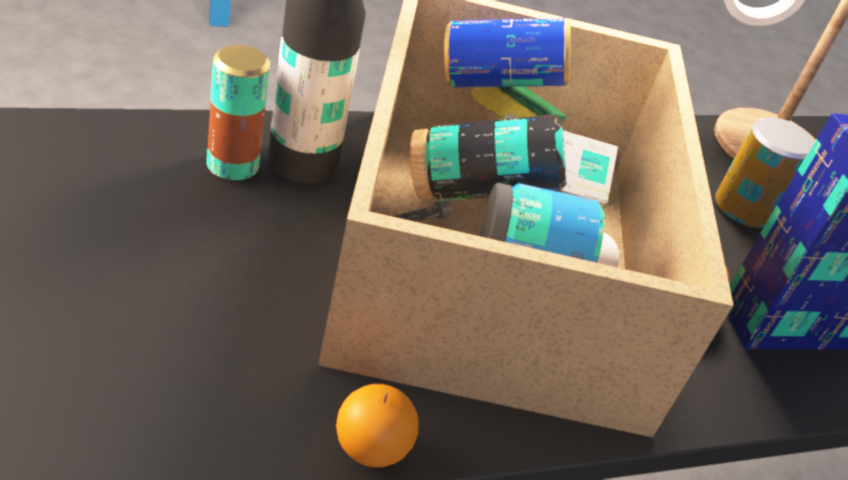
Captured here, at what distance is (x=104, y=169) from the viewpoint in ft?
3.077

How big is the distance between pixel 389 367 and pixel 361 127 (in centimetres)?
36.7

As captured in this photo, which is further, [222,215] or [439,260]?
[222,215]

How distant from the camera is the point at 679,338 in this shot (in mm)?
744

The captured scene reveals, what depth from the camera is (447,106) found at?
1.081 m

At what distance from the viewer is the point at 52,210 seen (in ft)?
2.892

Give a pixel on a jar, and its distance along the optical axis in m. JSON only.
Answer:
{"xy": [544, 221], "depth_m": 0.797}

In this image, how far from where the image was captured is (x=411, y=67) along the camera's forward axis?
1.053 metres

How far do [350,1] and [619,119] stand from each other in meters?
0.364

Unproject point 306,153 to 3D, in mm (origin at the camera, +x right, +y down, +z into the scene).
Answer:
(-120, -88, 959)

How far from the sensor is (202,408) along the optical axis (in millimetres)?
753

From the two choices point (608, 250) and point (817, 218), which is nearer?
point (817, 218)

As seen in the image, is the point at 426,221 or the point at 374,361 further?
the point at 426,221

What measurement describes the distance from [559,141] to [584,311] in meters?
0.195

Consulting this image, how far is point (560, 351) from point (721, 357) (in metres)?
0.236

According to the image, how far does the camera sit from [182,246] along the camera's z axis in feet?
2.892

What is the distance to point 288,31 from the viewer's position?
34.81 inches

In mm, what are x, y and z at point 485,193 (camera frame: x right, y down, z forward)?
(58, -44, 894)
